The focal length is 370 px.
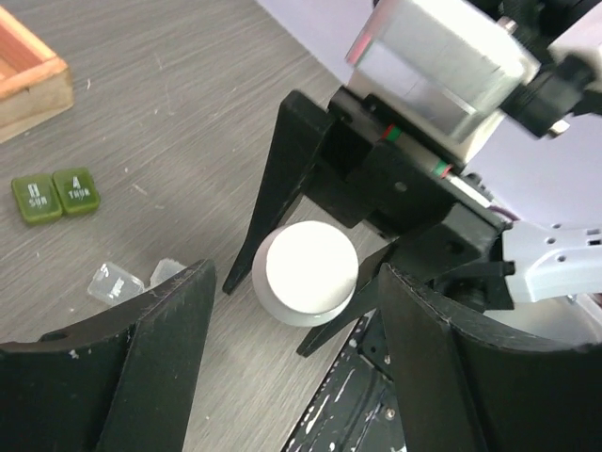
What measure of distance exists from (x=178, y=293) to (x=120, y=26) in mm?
470

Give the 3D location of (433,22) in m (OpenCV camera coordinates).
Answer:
(0.032, -0.050, 0.089)

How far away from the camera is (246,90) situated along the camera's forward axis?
49.4 centimetres

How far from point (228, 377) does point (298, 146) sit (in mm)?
252

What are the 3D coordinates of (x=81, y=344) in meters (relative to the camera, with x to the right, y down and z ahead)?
(-0.038, 0.020, 0.062)

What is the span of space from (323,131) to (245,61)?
43.1 cm

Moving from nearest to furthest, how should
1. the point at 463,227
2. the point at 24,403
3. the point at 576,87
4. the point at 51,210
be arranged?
the point at 24,403, the point at 576,87, the point at 463,227, the point at 51,210

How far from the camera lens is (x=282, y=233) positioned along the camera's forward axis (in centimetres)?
15.4

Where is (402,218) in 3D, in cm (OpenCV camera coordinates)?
(5.0, -0.4, 18.1)

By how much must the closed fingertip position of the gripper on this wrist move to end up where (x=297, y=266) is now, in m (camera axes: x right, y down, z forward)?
(0.001, -0.001, 0.003)

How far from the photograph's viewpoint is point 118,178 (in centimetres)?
36.4

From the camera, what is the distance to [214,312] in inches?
13.78

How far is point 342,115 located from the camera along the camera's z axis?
0.156 m

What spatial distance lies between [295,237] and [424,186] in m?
0.057

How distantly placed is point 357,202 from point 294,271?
6.5 cm

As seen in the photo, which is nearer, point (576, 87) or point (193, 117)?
point (576, 87)

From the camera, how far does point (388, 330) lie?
132mm

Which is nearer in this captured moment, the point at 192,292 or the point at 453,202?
the point at 192,292

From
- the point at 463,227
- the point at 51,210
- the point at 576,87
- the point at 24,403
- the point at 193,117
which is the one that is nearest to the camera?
the point at 24,403

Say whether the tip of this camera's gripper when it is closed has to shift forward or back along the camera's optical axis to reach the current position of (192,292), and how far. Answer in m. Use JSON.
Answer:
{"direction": "back", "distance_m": 0.036}

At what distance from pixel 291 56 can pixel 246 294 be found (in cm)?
38.8

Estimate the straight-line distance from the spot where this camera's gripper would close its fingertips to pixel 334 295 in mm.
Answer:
20

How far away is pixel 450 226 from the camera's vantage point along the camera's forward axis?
14.2 cm

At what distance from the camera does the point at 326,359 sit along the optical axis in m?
0.380

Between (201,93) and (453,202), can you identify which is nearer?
(453,202)

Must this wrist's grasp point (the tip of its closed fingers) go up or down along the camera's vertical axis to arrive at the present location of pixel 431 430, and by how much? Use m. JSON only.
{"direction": "down", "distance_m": 0.033}

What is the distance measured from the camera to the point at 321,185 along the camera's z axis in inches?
8.24
